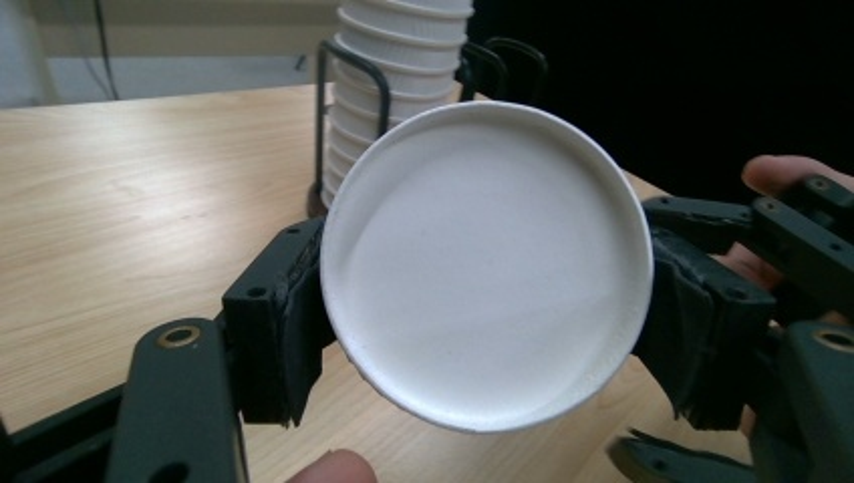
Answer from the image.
**Question:** I'm curious how wide the paper cup at pixel [488, 264] is. (Unit: millimetres)
**Answer:** 63 millimeters.

